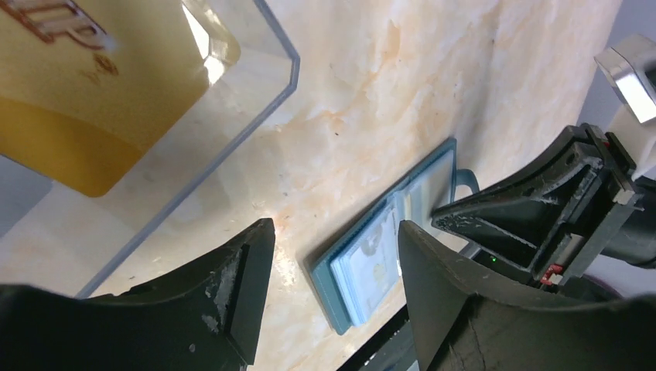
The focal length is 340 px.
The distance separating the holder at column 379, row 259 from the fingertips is 0.112 meters.
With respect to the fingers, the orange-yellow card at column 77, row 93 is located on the left.
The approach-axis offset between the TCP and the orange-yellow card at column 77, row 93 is 0.006 meters.
